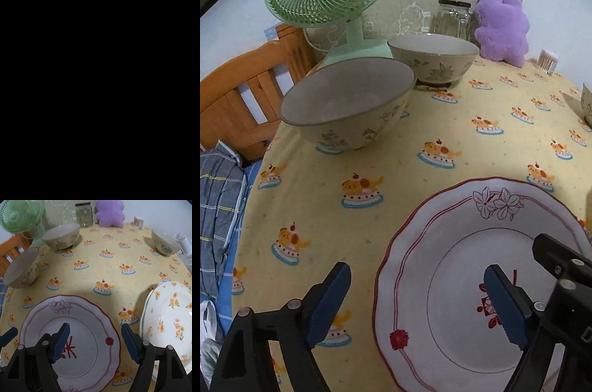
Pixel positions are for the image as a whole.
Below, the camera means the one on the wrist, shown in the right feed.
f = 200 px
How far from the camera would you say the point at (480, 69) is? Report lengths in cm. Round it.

I'd say 30 centimeters.

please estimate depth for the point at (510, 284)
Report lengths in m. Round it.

Its depth is about 0.07 meters.

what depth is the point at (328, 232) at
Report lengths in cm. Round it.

The camera is 15 centimeters from the point at (328, 232).

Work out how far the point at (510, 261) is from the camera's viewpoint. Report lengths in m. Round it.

The camera is 0.12 meters from the point at (510, 261).

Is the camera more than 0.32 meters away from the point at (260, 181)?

No.

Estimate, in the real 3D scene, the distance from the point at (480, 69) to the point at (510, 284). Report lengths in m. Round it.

Close to 0.39 meters.

